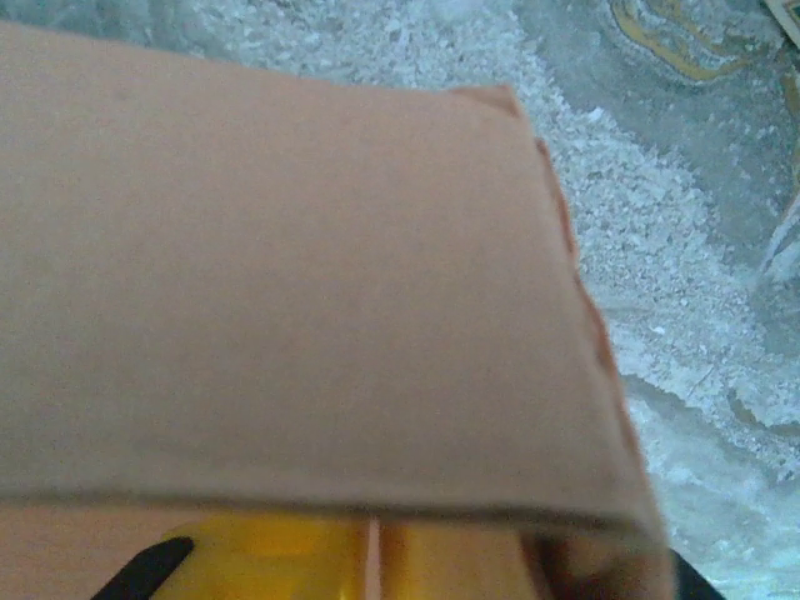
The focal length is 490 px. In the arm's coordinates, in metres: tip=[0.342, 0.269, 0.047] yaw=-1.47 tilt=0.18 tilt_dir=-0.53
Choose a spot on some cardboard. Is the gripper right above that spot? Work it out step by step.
Cardboard: pixel (293, 293)
Going straight down, the gripper lands at: (392, 404)
Offset right in the picture ~ -0.018 m
Offset up in the picture ~ 0.039 m
Picture right, in the arm's axes = (cos(yaw), sin(yaw)) = (cos(-1.47), sin(-1.47)) = (0.101, -0.995)
Picture up, in the arm's axes = (-sin(yaw), cos(yaw)) = (0.995, 0.101)
Move = offset right * picture right + offset up * picture up = -0.018 * (0.101, -0.995) + 0.039 * (0.995, 0.101) = (0.037, 0.022) m
New position = tip + move = (0.342, 0.269) + (0.037, 0.022) = (0.379, 0.291) m
Length of the move = sqrt(0.037**2 + 0.022**2) = 0.043 m
Lined up (within 0.02 m)? 0.043 >= 0.02, so no
